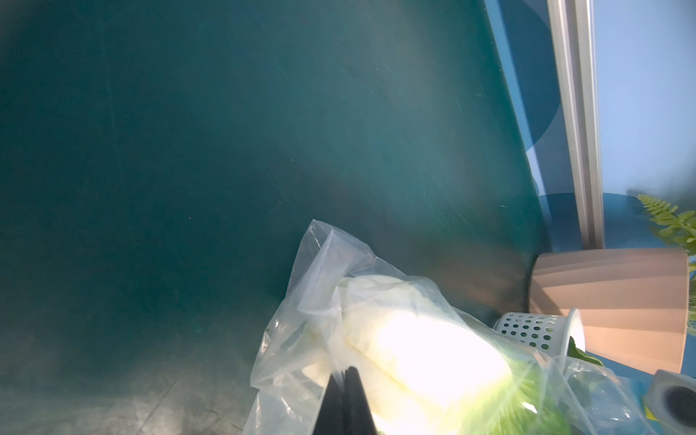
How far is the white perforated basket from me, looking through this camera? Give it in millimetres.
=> 297
